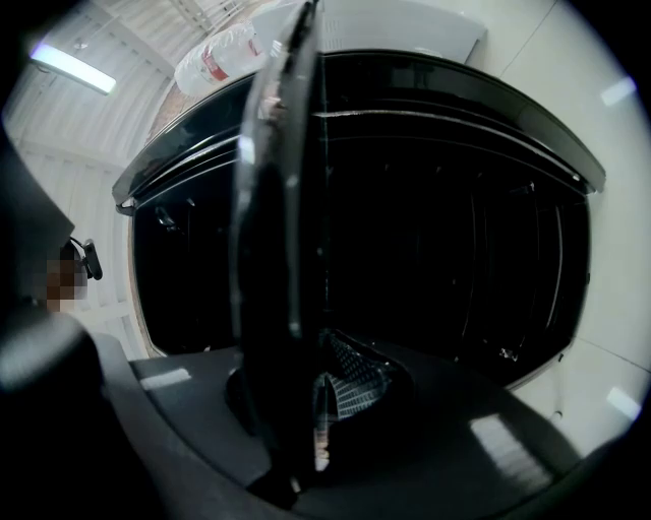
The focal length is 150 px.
- Between the surface at (x=232, y=144) and the surface at (x=204, y=156), how far is it, in centimeters? Round it. Use a full sentence.
- The distance separating the surface at (x=204, y=156) and the surface at (x=232, y=144) is roughly 5cm.
- What's the distance to the surface at (x=232, y=144) from the camera position, in centimeters? Round it. Use a full sentence.
- From the viewpoint of this photo, the surface at (x=232, y=144) is 14cm away.
- depth from camera for the surface at (x=204, y=156)
I need it in centimeters. Round it. Use a full sentence.
- The camera sees the surface at (x=204, y=156) at a depth of 15cm.
